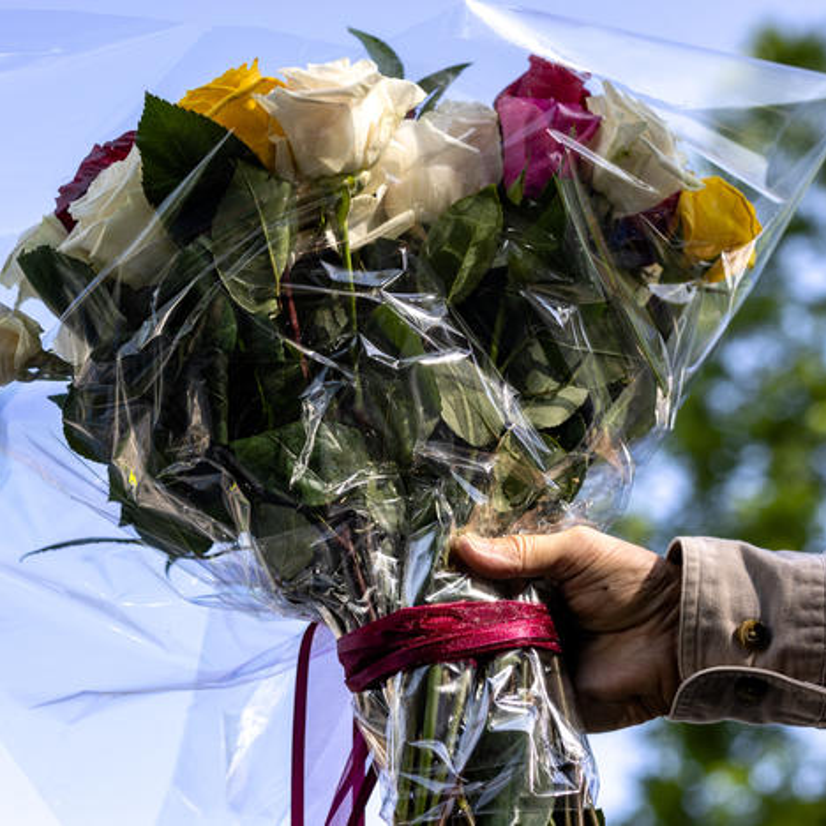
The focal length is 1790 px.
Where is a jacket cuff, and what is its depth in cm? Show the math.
Pixel: (752, 634)
Endpoints: (731, 540), (772, 720)
Span in pixels = sqrt((772 - 731)^2 + (720 - 540)^2) = 185 px
Actual span ≈ 8.2 cm
Distance = focal length * actual span / span in pixels = 1790 * 8.2 / 185 = 79.3 cm
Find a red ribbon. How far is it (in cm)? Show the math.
Pixel: (442, 638)
Endpoints: (337, 655), (549, 618)
Span in pixels = sqrt((549 - 337)^2 + (655 - 618)^2) = 215 px
Actual span ≈ 8.5 cm
Distance = focal length * actual span / span in pixels = 1790 * 8.5 / 215 = 70.8 cm
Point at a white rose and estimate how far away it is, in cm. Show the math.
Pixel: (336, 117)
Endpoints: (272, 140), (420, 87)
Span in pixels = sqrt((420 - 272)^2 + (140 - 87)^2) = 157 px
Actual span ≈ 6.2 cm
Distance = focal length * actual span / span in pixels = 1790 * 6.2 / 157 = 70.7 cm
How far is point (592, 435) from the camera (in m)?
0.75
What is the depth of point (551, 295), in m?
0.74
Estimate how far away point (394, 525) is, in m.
0.71
